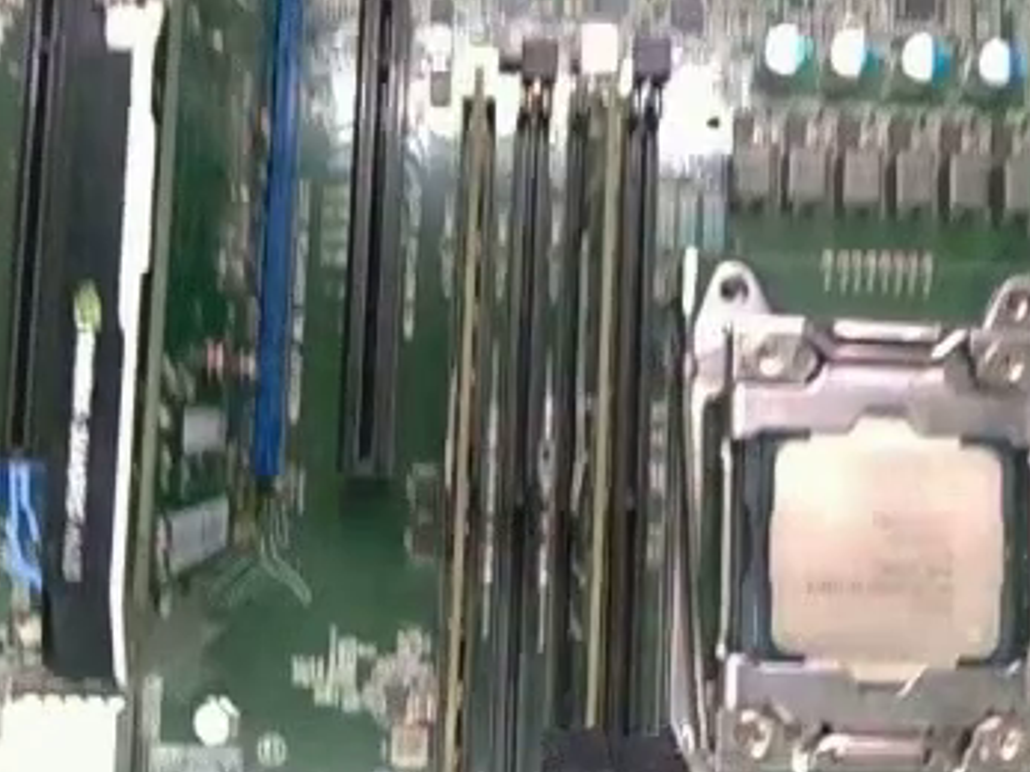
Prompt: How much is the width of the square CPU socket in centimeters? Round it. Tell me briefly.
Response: 4 centimeters

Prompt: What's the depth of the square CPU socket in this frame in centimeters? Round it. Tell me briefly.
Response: Somewhere near 21 centimeters.

